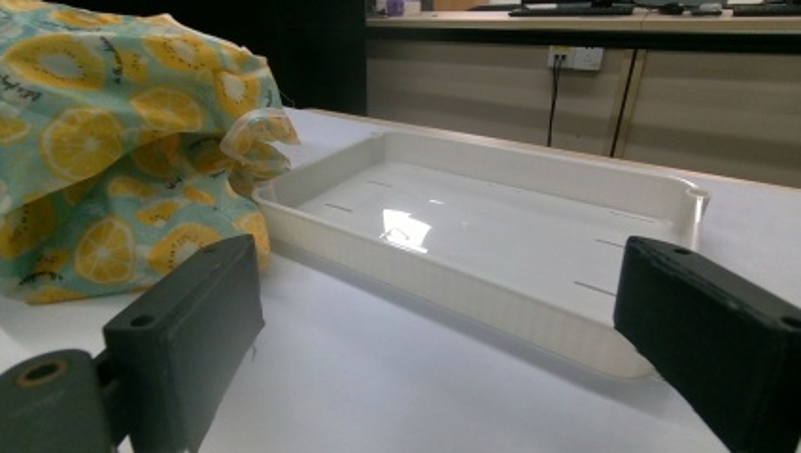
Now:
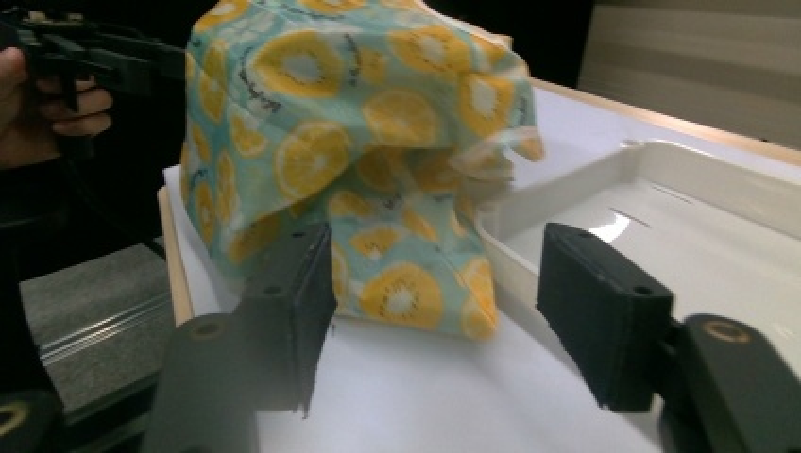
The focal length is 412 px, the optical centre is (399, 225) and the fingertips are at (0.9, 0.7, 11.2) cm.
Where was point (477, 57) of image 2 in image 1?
[225, 59]
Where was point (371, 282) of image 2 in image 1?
[158, 244]
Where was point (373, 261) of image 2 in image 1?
[158, 228]
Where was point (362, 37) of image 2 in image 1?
[118, 40]
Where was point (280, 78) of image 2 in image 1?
[37, 73]
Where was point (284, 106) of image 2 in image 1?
[44, 95]
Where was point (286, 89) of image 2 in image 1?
[44, 82]
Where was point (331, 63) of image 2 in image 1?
[91, 62]
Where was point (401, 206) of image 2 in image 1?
[182, 186]
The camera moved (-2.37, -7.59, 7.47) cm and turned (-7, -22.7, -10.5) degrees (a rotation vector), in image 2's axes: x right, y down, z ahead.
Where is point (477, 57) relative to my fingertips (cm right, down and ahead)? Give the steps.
Match in image 1: (225, 59)
Lens distortion: small
Corrected for the turn = (225, 59) rotated by (7, 22.7, 10.5) degrees = (429, -3)
Parallax in y = -3 - 57 = -60 px
Pixels from centre = -3 - 225 = -228 px
Depth = (focal length * move down - pixels from centre * move ahead) / parallax = (412 * (-7.59) - (-228) * 7.47) / (-60) = (-3127.08 - (-1703.16)) / (-60) = -1423.92 / (-60) = 23.7 cm
Right of the camera = (x - centre x) * depth / focal length = (477 - 399) * 23.7 / 412 = 4.5 cm
Down from the camera = (y - centre y) * depth / focal length = (57 - 225) * 23.7 / 412 = -9.7 cm
Offset = (right, down, depth) - fingertips = (4.5, -9.7, 23.7) - (0.9, 0.7, 11.2) = (3.6, -10.4, 12.5) cm
Is that point where the fingertips would close? no
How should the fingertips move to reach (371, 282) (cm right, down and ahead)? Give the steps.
Match in image 1: (158, 244)
Lens distortion: small
Corrected for the turn = (158, 244) rotated by (7, 22.7, 10.5) degrees = (347, 169)
Parallax in y = 169 - 282 = -113 px
Pixels from centre = 169 - 225 = -56 px
Depth = (focal length * move down - pixels from centre * move ahead) / parallax = (412 * (-7.59) - (-56) * 7.47) / (-113) = (-3127.08 - (-418.32)) / (-113) = -2708.76 / (-113) = 24.0 cm
Right of the camera = (x - centre x) * depth / focal length = (371 - 399) * 24.0 / 412 = -1.6 cm
Down from the camera = (y - centre y) * depth / focal length = (282 - 225) * 24.0 / 412 = 3.3 cm
Offset = (right, down, depth) - fingertips = (-1.6, 3.3, 24.0) - (0.9, 0.7, 11.2) = (-2.5, 2.6, 12.8) cm
Is that point where the fingertips would close? no
